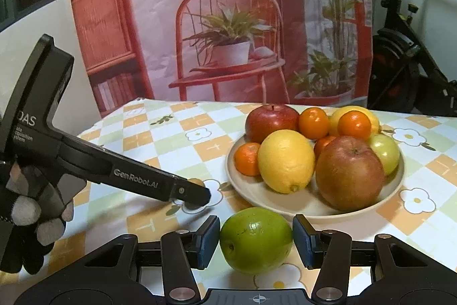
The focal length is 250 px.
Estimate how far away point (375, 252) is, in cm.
8.1
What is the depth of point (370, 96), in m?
1.306
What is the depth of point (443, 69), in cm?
102.3
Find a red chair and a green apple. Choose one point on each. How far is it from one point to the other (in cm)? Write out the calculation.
Red chair: pixel (230, 70), depth ≈ 89.5 cm
Green apple: pixel (256, 241), depth ≈ 12.7 cm
Offset in the image plane ≈ 40.0 cm
Depth offset = 89.5 − 12.7 = 76.8 cm
Straight-line distance = √(offset in the image plane² + depth offset²) = √(40.0² + 76.8²) = 86.6 cm
